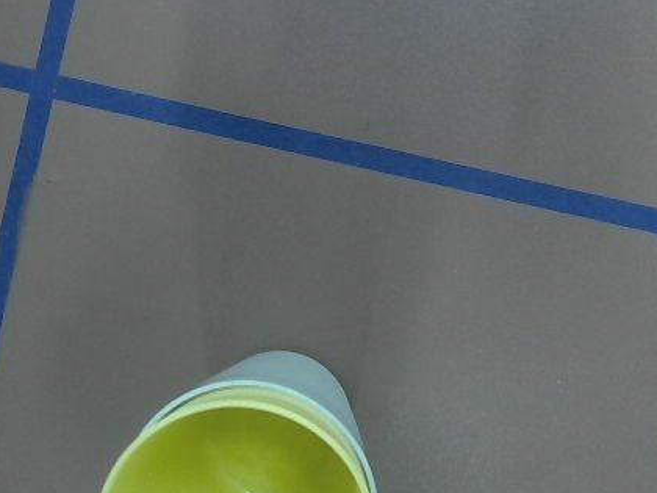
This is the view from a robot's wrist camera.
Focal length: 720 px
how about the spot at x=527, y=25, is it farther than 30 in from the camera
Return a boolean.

false

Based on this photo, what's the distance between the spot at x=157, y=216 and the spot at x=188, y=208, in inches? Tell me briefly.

Somewhere around 0.5 in.

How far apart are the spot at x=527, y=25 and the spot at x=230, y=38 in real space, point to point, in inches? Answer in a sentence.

My estimate is 4.8 in.

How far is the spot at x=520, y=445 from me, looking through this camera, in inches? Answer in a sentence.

It's 11.9 in away.

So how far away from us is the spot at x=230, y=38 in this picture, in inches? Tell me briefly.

11.5 in, roughly.

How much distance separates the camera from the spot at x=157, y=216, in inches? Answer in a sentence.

The depth is 11.8 in.

